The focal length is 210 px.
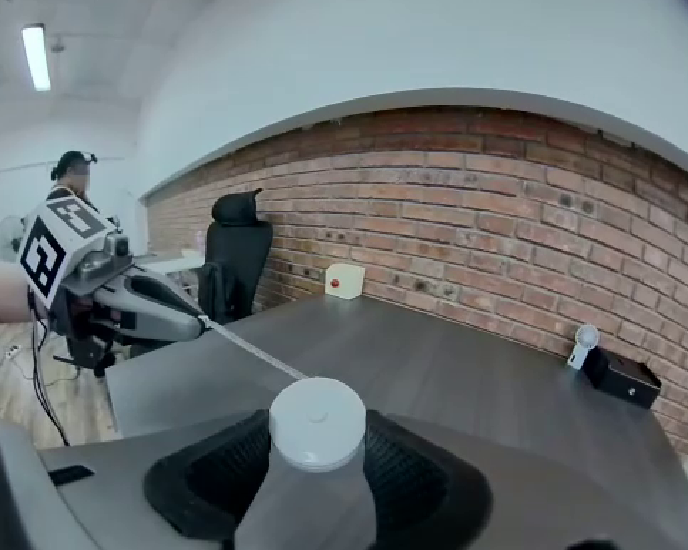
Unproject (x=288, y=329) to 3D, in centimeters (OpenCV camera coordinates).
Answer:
(-13.9, 13.7, 51.4)

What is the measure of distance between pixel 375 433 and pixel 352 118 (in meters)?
0.961

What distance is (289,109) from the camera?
0.742m

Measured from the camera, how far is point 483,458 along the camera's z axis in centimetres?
17.1

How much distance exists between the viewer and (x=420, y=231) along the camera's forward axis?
709 mm

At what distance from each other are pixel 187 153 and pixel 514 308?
2032mm

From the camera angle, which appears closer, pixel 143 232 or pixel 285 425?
pixel 285 425

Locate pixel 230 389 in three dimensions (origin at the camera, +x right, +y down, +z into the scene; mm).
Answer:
(-186, 186, 292)

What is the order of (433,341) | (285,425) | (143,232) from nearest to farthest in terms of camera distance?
1. (285,425)
2. (433,341)
3. (143,232)

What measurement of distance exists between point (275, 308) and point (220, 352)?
0.860 feet

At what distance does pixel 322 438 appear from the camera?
85mm

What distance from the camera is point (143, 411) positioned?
0.656 ft

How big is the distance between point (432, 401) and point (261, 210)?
113.2 cm

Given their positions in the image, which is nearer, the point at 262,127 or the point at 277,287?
the point at 262,127

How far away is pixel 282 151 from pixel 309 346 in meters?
0.946

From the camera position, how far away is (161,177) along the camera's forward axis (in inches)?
62.85

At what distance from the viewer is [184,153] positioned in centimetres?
127.2

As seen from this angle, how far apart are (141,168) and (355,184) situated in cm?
318.3

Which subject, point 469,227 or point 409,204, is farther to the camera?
point 409,204

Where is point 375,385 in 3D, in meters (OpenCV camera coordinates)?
(0.060, 0.197, 0.356)

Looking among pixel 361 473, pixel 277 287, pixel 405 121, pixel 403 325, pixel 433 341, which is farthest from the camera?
pixel 277 287

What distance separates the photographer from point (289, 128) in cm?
86.4

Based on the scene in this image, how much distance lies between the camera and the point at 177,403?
0.235 meters
